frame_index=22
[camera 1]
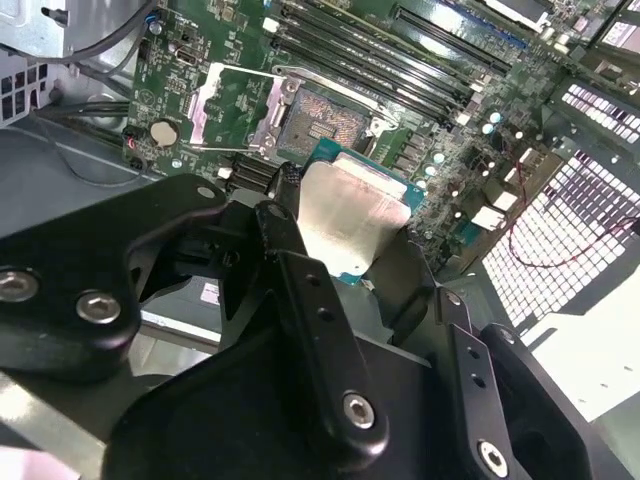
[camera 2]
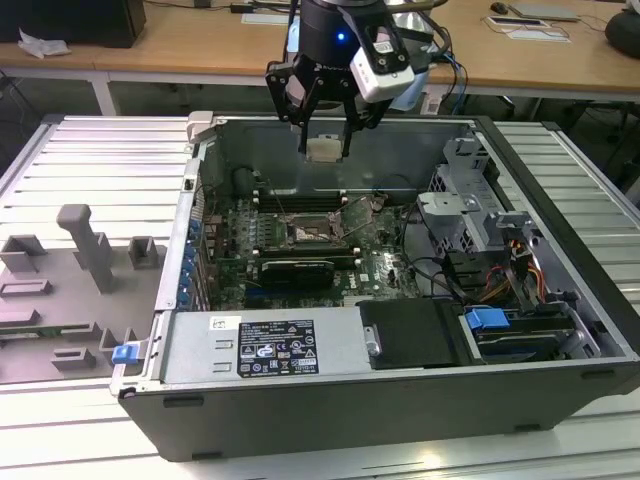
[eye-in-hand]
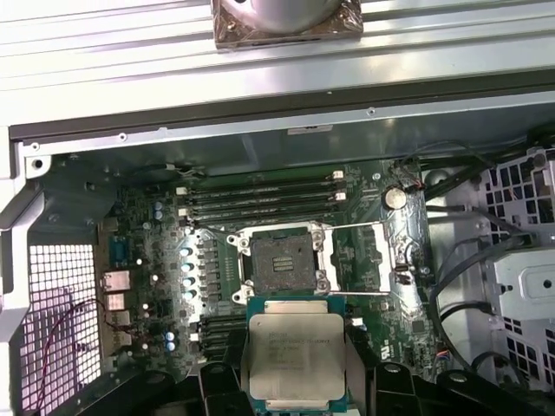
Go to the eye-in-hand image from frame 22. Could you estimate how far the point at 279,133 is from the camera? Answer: 23.0 centimetres
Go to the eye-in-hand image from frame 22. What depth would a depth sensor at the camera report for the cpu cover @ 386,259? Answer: 28.4 centimetres
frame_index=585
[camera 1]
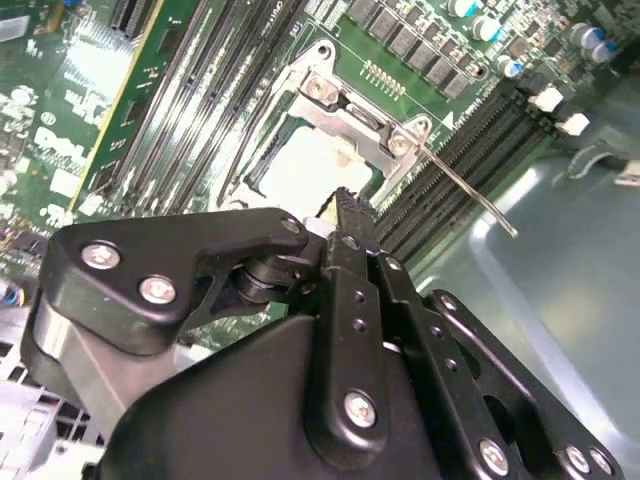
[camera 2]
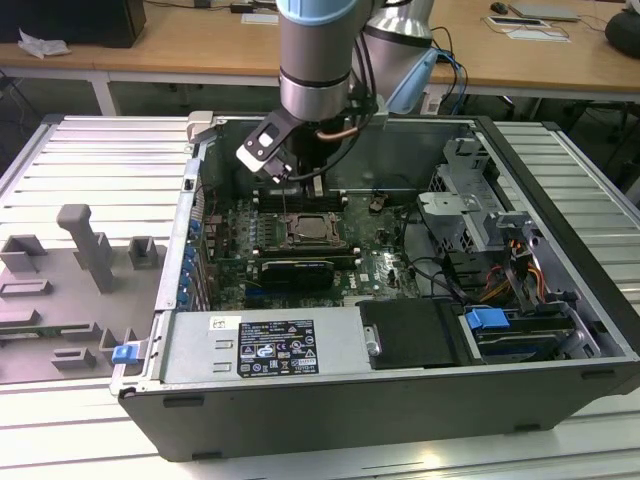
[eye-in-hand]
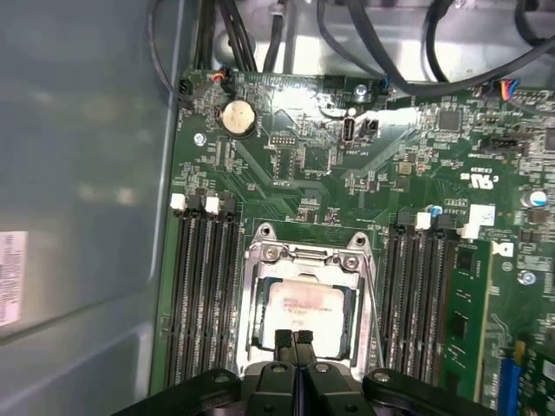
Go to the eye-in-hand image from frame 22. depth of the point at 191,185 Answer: 33.3 centimetres
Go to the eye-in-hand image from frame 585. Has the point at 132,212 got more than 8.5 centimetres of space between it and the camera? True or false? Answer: True
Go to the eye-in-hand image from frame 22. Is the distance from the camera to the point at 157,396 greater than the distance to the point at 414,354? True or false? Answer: False
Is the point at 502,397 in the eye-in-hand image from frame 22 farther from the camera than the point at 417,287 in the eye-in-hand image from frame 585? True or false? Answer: False
